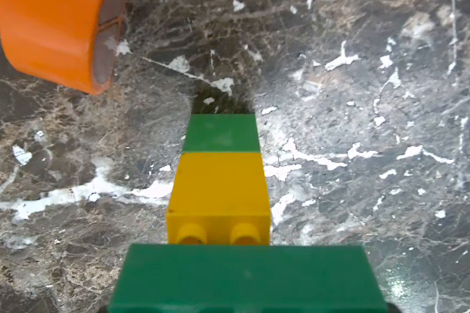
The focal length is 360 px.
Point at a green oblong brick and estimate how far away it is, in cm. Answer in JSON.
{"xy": [216, 132], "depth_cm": 15.7}
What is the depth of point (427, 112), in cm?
18.1
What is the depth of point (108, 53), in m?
0.152
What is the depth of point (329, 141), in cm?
18.5
